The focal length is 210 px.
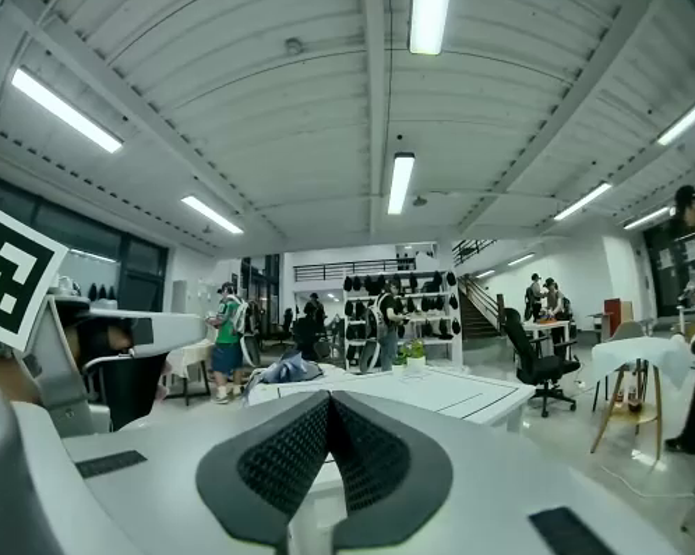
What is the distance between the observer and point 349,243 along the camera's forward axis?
4.292 metres

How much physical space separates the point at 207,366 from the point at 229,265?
2.896 meters

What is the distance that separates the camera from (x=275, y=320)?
5.250 m

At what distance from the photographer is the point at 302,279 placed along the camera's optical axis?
5.281 m

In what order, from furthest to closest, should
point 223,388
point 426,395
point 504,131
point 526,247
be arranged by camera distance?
point 526,247
point 223,388
point 504,131
point 426,395

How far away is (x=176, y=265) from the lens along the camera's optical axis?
3.362 metres

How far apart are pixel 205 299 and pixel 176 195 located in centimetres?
200.3

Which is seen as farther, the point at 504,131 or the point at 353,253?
the point at 353,253

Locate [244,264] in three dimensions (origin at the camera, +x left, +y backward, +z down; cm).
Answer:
(255.7, -491.6, -35.0)

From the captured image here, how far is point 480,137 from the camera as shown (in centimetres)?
189.3

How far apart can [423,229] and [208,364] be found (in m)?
4.514

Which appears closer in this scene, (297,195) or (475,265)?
(297,195)

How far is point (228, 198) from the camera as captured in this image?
97.33 inches

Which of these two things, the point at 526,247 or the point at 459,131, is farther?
the point at 526,247

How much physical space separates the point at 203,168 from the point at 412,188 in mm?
2737

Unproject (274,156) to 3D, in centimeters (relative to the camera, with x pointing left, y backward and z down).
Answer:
(80.8, -213.1, -137.7)

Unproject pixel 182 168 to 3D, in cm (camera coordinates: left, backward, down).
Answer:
(196.1, -196.5, -135.7)

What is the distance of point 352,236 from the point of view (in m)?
4.300

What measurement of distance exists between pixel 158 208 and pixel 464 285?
6.973 metres

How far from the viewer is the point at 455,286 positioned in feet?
11.280

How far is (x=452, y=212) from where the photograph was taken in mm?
3590

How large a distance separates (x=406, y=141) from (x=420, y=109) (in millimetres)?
422

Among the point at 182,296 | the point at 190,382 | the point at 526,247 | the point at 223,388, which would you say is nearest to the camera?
the point at 223,388
